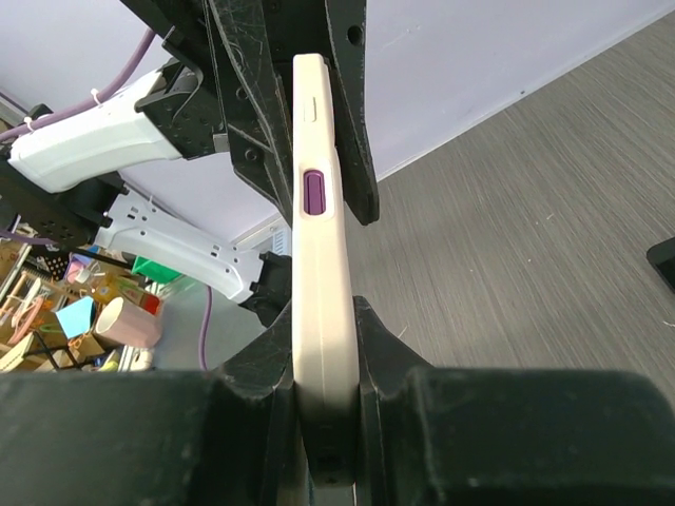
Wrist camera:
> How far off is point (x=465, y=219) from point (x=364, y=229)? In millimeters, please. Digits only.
183
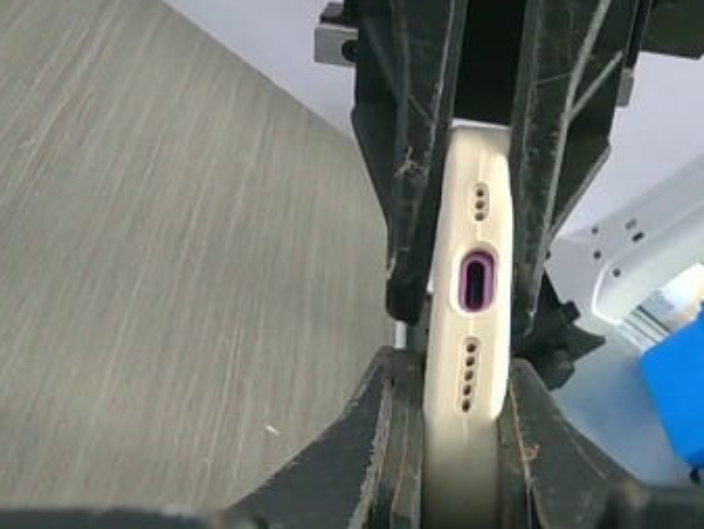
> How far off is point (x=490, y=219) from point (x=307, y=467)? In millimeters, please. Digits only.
52
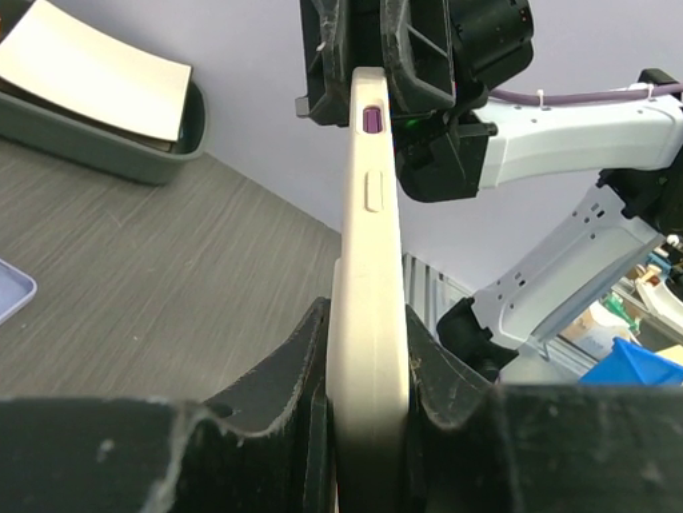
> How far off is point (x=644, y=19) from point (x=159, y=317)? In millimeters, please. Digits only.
714
